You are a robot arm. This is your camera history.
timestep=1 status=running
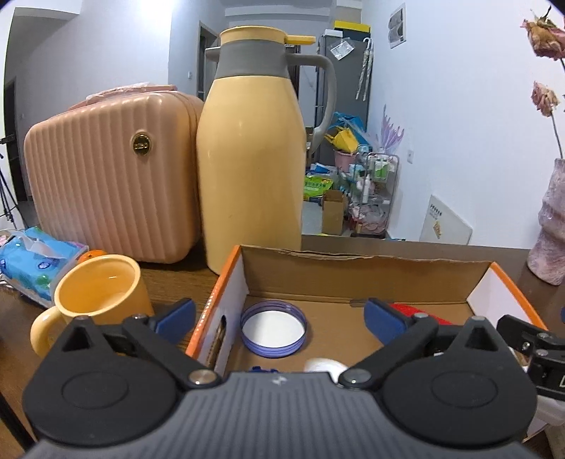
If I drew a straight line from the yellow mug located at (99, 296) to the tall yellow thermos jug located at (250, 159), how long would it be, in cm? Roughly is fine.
23
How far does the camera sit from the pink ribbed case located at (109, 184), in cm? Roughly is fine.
29
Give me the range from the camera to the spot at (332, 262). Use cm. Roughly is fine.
29
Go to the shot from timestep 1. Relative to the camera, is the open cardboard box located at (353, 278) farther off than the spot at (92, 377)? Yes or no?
Yes.
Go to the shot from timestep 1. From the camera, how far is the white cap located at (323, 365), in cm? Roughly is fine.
23
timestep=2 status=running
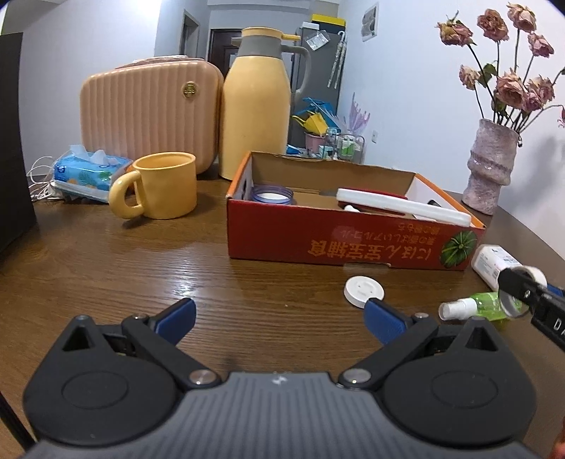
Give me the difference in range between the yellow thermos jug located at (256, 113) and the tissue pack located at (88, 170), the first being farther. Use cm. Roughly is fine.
10
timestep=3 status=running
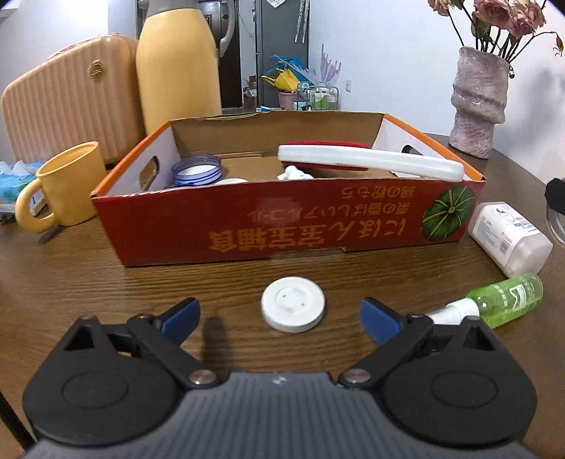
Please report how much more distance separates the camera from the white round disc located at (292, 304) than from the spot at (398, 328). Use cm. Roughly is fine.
7
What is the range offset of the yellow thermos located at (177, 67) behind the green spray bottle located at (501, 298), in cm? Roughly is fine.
19
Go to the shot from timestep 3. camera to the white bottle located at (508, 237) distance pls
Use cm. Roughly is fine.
17
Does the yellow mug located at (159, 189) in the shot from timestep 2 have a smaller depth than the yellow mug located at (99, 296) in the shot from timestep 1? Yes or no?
No.
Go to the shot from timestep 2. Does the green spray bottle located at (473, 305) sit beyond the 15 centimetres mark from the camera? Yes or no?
Yes.
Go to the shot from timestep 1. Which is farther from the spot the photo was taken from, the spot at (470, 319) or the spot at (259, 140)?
spot at (259, 140)
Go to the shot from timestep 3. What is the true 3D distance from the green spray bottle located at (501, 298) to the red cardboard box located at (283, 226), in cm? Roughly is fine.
17
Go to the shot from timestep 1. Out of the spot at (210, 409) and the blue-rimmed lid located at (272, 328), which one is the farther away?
blue-rimmed lid located at (272, 328)
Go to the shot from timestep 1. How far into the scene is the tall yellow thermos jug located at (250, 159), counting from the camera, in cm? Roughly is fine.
28
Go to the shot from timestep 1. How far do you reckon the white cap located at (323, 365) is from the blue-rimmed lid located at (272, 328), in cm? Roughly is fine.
7
